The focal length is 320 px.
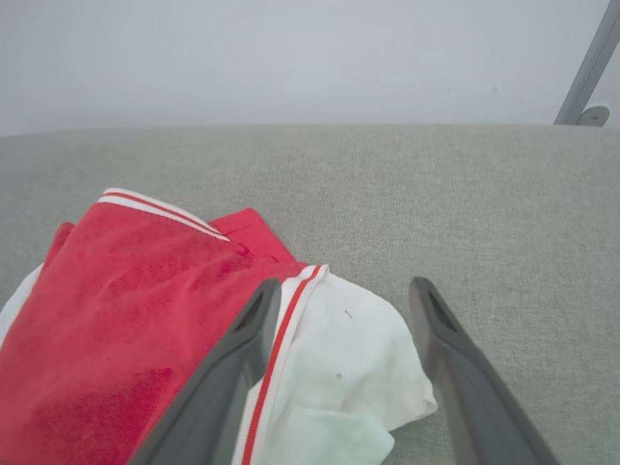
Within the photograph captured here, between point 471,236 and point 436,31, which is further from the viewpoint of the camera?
point 436,31

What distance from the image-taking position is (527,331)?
19.1 centimetres

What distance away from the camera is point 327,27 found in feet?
1.459

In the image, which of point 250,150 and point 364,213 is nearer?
point 364,213

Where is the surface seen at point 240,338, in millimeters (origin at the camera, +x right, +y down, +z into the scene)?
(-17, 27, 81)

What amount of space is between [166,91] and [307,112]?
0.229 m

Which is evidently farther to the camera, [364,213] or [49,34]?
[49,34]

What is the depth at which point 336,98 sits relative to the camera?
516 millimetres

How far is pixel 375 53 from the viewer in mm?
457

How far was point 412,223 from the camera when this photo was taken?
0.259 m

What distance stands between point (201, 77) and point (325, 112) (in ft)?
0.650

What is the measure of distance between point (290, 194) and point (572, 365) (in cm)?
24.8

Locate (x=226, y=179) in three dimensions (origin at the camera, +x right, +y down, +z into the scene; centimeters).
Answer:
(-8.2, -5.2, 33.2)

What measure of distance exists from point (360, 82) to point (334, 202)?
0.289 m

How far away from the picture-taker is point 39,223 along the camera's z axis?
0.336 m

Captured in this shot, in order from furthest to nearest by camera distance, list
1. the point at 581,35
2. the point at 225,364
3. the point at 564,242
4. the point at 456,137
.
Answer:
the point at 581,35, the point at 456,137, the point at 564,242, the point at 225,364

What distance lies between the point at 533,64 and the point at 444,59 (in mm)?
123

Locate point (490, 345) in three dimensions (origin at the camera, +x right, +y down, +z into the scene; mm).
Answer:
(116, 72, 190)

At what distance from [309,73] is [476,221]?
1.175ft

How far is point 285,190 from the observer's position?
1.007 ft

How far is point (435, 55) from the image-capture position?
1.455ft

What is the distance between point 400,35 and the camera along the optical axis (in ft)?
1.426

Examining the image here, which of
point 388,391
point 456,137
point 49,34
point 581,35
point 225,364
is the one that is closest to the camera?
point 225,364
